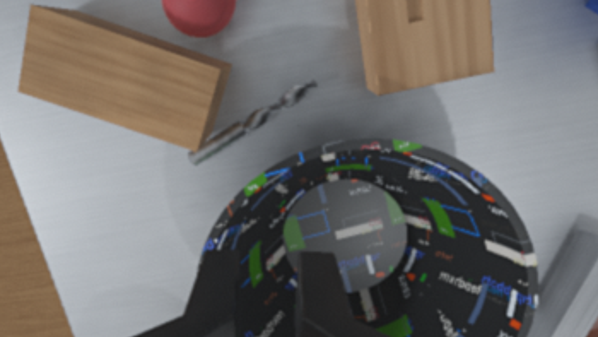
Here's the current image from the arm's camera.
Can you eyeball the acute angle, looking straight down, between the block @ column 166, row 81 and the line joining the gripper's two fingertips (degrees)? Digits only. 17
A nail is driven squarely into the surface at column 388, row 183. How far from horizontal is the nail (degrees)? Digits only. 28
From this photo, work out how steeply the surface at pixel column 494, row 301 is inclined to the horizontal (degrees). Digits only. 68
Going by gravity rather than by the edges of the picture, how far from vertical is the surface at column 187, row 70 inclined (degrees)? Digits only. 89
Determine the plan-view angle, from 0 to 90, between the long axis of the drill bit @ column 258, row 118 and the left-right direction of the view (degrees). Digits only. 31
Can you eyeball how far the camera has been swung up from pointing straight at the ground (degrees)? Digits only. 15
